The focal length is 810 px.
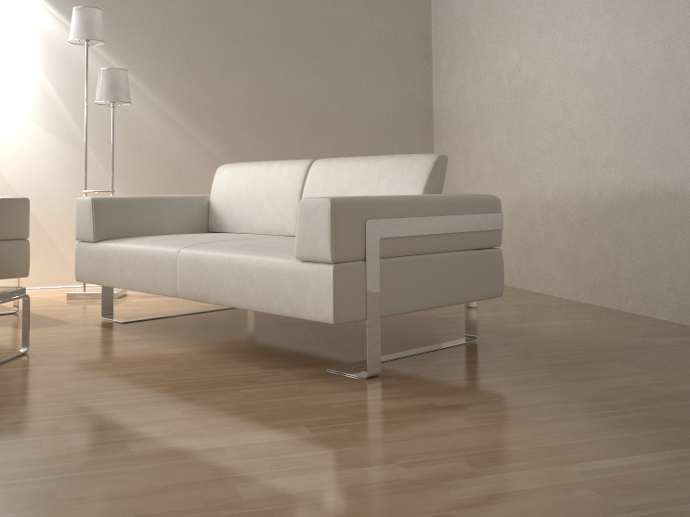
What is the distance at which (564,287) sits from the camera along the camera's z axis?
4.46 meters

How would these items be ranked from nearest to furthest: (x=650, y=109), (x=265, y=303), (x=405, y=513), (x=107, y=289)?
(x=405, y=513) → (x=265, y=303) → (x=650, y=109) → (x=107, y=289)

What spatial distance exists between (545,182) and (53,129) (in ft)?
9.98

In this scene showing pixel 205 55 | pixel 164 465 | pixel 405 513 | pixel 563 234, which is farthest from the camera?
pixel 205 55

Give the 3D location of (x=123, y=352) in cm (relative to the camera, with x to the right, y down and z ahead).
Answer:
(-83, 34, 314)

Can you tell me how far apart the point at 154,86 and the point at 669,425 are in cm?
405

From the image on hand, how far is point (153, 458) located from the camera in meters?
1.94

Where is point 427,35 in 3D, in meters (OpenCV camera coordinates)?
(0.61, -1.64, 5.85)

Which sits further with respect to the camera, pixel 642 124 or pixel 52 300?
pixel 52 300

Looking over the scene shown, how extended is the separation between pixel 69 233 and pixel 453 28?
2906 millimetres

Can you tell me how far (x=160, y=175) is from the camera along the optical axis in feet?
17.5

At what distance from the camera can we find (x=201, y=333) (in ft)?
11.5

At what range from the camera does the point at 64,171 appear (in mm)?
5131

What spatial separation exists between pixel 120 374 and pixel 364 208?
980 mm

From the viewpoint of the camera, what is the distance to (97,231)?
3.69m

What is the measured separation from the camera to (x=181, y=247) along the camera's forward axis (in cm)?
321

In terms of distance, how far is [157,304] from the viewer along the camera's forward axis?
173 inches

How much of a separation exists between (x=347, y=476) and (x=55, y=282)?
3.84 m

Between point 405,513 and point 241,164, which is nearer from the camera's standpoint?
point 405,513

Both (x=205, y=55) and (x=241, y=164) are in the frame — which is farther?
(x=205, y=55)

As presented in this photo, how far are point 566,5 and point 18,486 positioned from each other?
360 cm

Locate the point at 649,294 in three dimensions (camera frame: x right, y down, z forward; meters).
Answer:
(1.40, 0.16, 3.81)

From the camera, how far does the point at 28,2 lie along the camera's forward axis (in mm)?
4965
